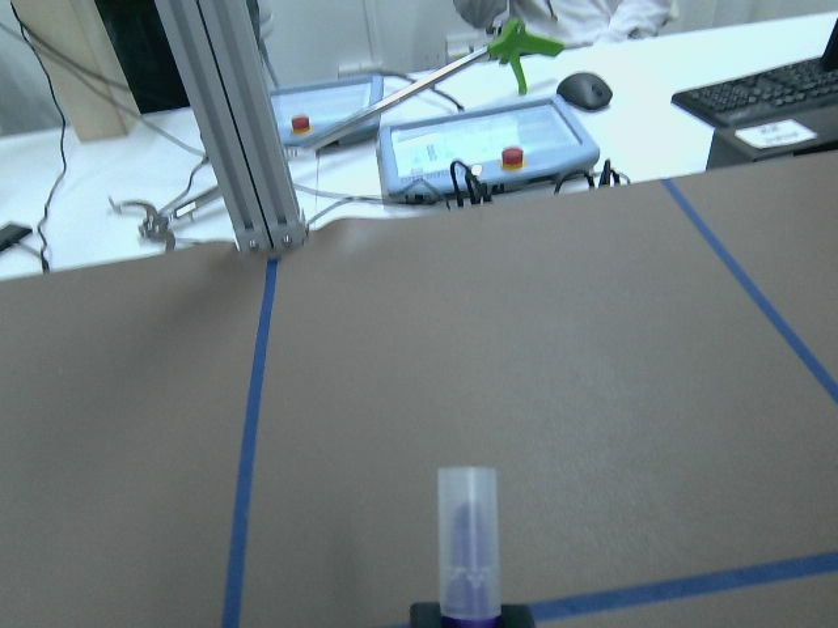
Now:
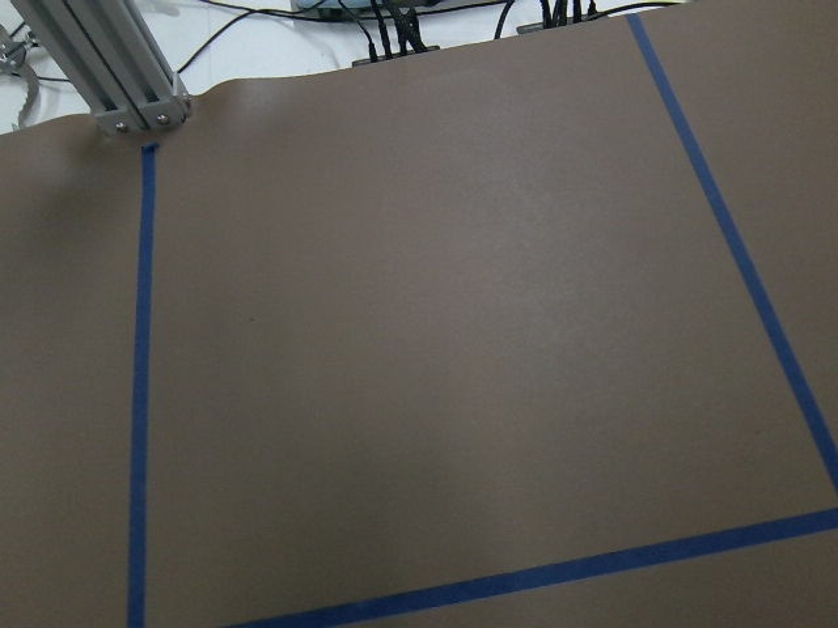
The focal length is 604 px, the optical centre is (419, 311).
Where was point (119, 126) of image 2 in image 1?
[252, 243]
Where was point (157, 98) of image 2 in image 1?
[286, 222]
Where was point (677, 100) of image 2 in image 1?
[711, 230]
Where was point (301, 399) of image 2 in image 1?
[392, 437]
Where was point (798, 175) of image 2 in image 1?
[827, 279]
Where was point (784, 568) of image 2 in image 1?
out of view
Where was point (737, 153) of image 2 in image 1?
[770, 264]
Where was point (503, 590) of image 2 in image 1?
[594, 605]
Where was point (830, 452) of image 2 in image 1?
out of view
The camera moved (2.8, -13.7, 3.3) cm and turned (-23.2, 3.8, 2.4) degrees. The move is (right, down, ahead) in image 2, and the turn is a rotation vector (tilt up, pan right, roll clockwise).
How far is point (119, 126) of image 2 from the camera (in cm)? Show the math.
Match in image 1: (252, 243)
Lens distortion: small
With the camera's turn undone = (252, 243) rotated by (23.2, -3.8, -2.4) degrees = (171, -28)
Disparity in y = -28 - 126 = -154 px
Pixels from centre = -28 - 311 = -339 px
Depth = (focal length × move down - pixels from centre × move ahead) / disparity = (604 × (-13.7) - (-339) × 3.3) / (-154) = (-8274.8 - (-1118.7)) / (-154) = -7156.1 / (-154) = 46.5 cm
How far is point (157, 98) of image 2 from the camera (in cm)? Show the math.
Match in image 1: (286, 222)
Lens distortion: small
With the camera's turn undone = (286, 222) rotated by (23.2, -3.8, -2.4) degrees = (208, -57)
Disparity in y = -57 - 98 = -155 px
Pixels from centre = -57 - 311 = -368 px
Depth = (focal length × move down - pixels from centre × move ahead) / disparity = (604 × (-13.7) - (-368) × 3.3) / (-155) = (-8274.8 - (-1214.4)) / (-155) = -7060.4 / (-155) = 45.6 cm
